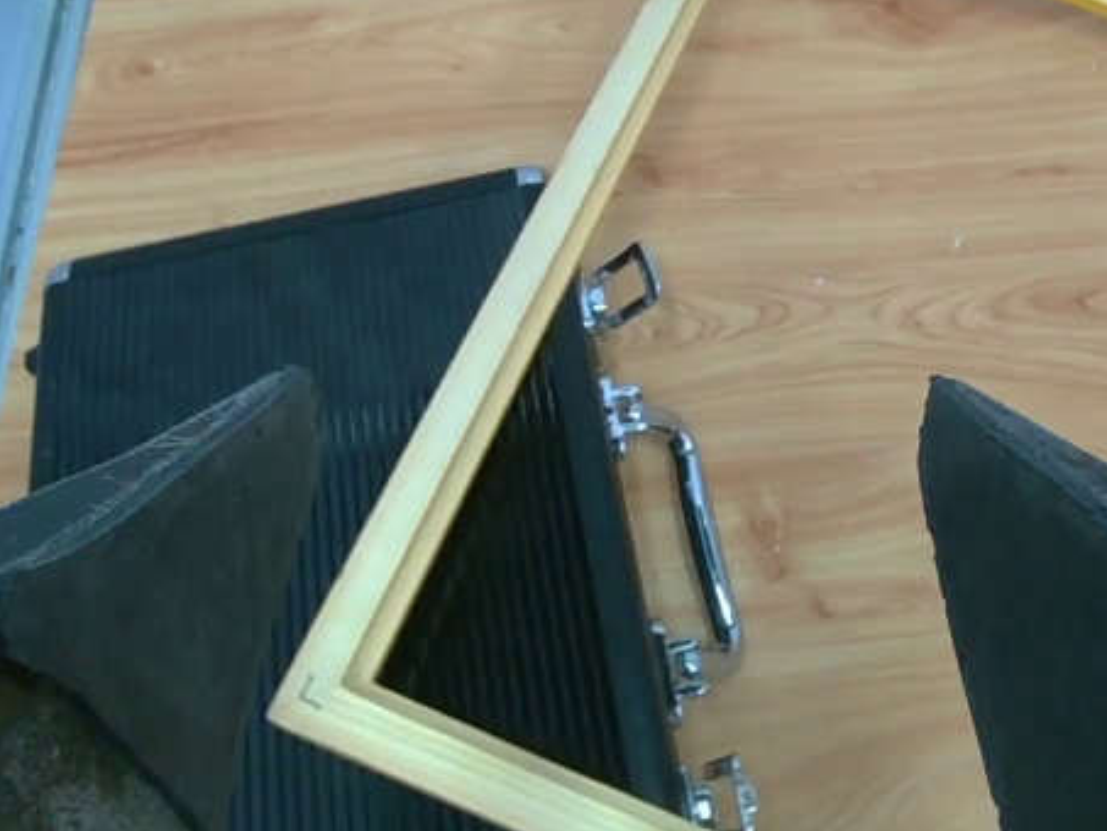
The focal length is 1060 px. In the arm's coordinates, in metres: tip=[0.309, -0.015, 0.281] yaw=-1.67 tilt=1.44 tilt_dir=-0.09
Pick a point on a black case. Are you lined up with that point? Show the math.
Black case: at (279, 340)
Going straight down, the gripper lands at: (666, 686)
Offset right in the picture ≈ -0.139 m
Offset up in the picture ≈ 0.119 m
Picture right, in the arm's axes = (cos(yaw), sin(yaw)) = (cos(-1.67), sin(-1.67)) = (-0.099, -0.995)
Picture up, in the arm's axes = (-sin(yaw), cos(yaw)) = (0.995, -0.099)
Move = offset right × picture right + offset up × picture up = -0.139 × (-0.099, -0.995) + 0.119 × (0.995, -0.099) = (0.132, 0.127) m
Target = tip + move = (0.309, -0.015) + (0.132, 0.127) = (0.441, 0.112) m
Length of the move = √(0.132² + 0.127²) = 0.183 m
Lined up (within 0.02 m)? 0.183 ≥ 0.02, so no
